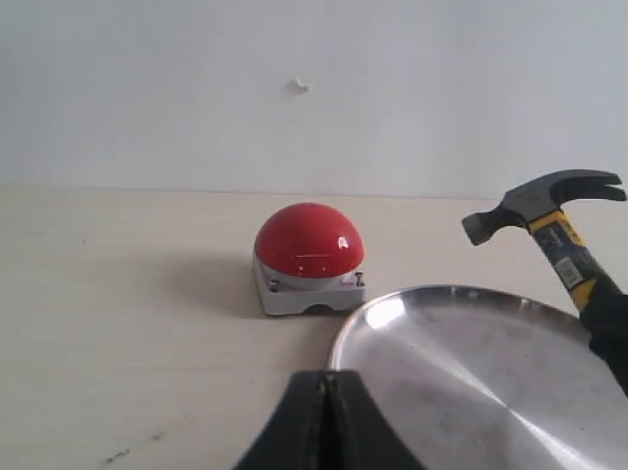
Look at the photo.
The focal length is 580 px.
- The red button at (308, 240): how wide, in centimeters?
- approx. 9.4 cm
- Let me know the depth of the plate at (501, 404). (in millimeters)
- approx. 412 mm
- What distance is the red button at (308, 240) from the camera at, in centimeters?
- approx. 46.1 cm
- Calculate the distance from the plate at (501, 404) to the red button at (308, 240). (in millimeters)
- approx. 186 mm
